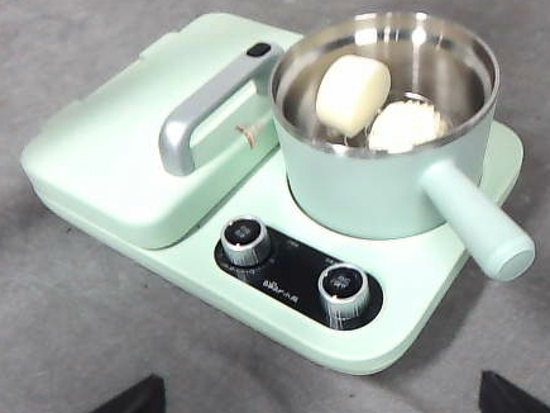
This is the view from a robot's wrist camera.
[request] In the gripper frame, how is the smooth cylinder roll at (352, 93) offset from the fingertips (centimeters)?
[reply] The gripper should go 2.2 cm right, 3.2 cm up and 32.7 cm forward.
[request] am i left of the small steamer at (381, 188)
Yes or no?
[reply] yes
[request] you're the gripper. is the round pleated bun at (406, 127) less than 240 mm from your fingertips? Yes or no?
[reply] no
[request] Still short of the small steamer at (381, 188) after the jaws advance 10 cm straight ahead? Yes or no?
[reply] yes
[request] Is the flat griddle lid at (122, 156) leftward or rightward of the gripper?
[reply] The answer is left.
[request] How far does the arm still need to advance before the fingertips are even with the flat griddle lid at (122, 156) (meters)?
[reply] 0.337 m more.
